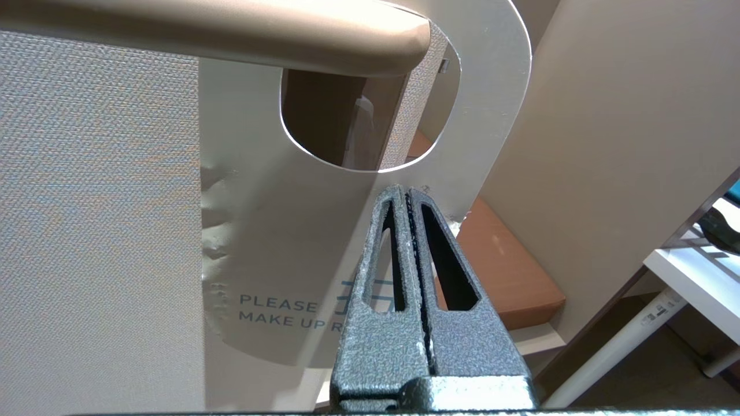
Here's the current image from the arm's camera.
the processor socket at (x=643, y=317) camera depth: No processor socket visible
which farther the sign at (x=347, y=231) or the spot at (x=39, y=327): The spot at (x=39, y=327)
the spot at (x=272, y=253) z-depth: 13.9 cm
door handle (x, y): (x=231, y=40)
